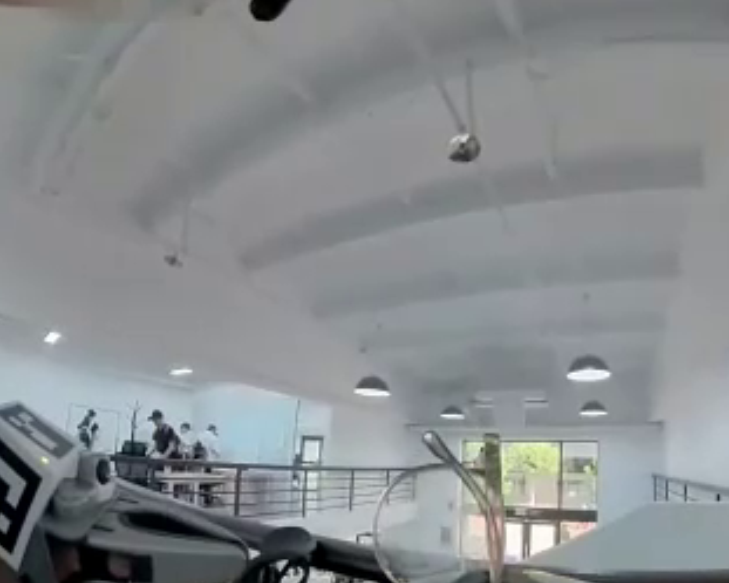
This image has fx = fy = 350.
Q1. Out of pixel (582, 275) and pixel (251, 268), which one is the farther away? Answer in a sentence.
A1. Of the pair pixel (582, 275) and pixel (251, 268), the one farther out is pixel (251, 268).

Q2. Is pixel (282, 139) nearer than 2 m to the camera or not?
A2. no

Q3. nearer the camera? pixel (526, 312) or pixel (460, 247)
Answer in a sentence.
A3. Checking pixel (526, 312) against pixel (460, 247), the one with less depth is pixel (460, 247).

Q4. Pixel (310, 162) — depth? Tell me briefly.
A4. The scene depth at pixel (310, 162) is 3.43 m.

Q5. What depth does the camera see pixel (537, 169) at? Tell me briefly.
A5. Pixel (537, 169) lies at roughly 2.92 m from the camera.

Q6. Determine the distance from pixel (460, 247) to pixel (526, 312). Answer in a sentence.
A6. Measured point to point, pixel (460, 247) and pixel (526, 312) are 1.62 m apart.

